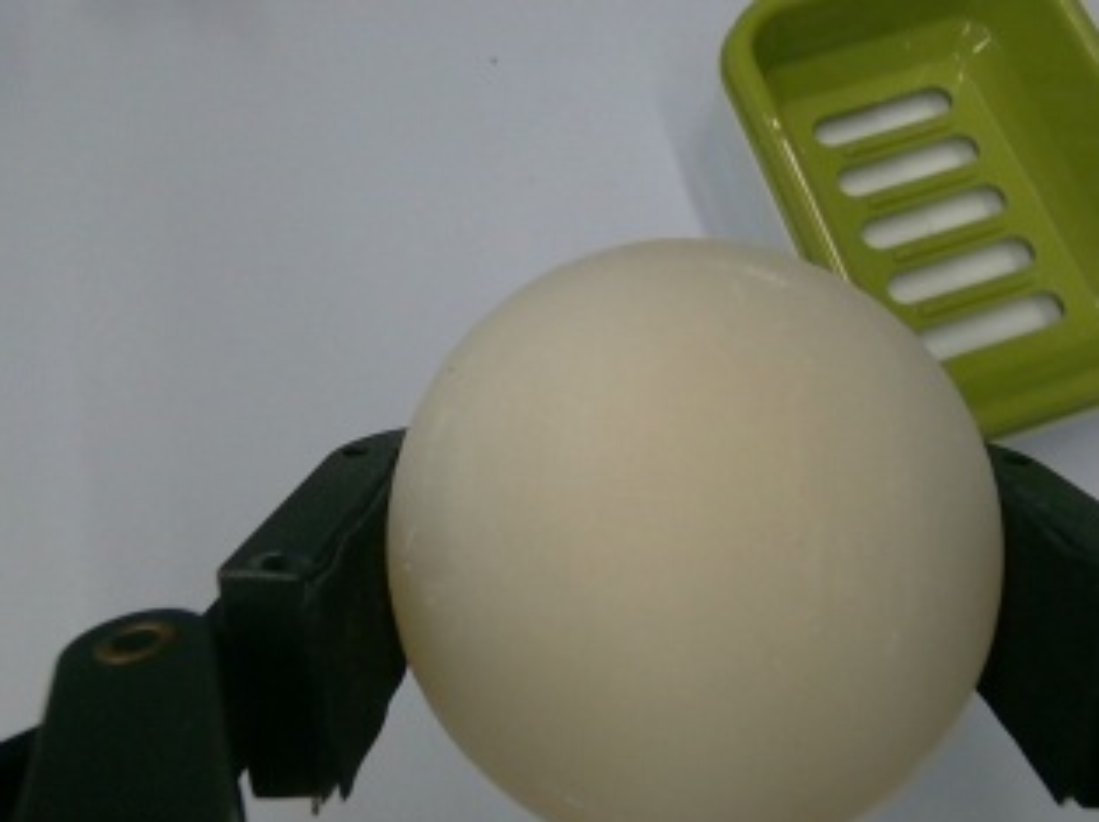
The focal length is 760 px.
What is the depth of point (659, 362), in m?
0.074
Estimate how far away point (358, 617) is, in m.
0.074
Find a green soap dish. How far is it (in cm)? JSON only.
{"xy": [981, 183], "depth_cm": 21.2}
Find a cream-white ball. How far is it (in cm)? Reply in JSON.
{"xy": [694, 536], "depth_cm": 7.1}
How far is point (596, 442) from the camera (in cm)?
7.3
